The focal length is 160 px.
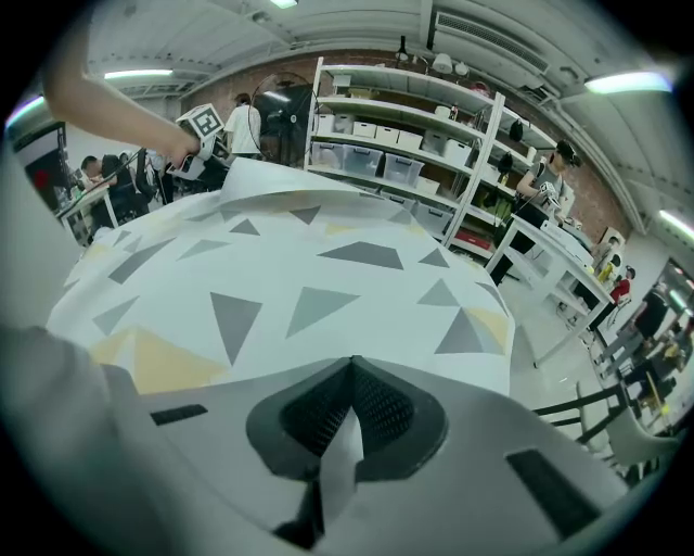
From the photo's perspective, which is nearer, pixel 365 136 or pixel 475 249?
pixel 365 136

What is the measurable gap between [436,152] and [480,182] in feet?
2.346

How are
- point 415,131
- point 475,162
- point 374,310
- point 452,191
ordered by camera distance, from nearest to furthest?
point 374,310 → point 475,162 → point 415,131 → point 452,191

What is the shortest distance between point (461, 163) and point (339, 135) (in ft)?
4.631

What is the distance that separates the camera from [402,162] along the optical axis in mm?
1527

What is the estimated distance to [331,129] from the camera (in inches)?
61.67

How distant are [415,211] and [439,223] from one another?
0.330 meters

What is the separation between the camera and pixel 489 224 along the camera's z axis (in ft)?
6.594

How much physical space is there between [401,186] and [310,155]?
47.70 inches

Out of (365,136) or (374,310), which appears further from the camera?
(365,136)

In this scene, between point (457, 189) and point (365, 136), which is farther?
point (457, 189)

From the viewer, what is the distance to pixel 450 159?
1.384 metres

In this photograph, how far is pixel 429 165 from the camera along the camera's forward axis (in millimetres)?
1903

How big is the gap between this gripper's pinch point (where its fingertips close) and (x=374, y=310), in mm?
47

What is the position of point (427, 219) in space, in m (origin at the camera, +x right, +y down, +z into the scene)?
(1.007, -0.724, 1.845)

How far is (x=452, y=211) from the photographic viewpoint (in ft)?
5.649

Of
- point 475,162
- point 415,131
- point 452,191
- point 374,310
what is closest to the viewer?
point 374,310

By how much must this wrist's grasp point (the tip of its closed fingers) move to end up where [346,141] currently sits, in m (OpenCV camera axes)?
(0.012, -1.754, 1.593)

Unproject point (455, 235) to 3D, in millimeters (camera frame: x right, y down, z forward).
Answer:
(1477, -585, 1936)

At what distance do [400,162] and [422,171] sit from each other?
0.700 metres

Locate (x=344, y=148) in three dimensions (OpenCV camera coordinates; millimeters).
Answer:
(-19, -1409, 1507)

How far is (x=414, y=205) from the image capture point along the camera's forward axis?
5.921ft

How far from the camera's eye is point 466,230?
202.6 cm

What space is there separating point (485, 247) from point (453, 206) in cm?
84.8

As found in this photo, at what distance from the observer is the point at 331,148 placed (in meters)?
1.659
